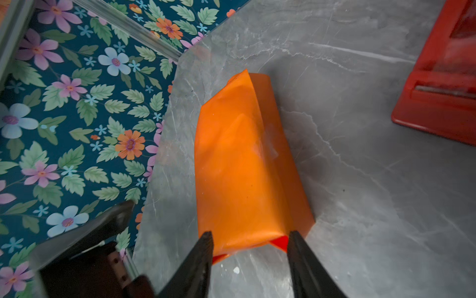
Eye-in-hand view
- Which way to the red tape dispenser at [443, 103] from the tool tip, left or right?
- right
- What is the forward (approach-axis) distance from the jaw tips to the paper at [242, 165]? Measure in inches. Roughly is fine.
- 4in
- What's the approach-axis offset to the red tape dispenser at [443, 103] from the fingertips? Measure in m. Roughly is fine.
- 0.04m
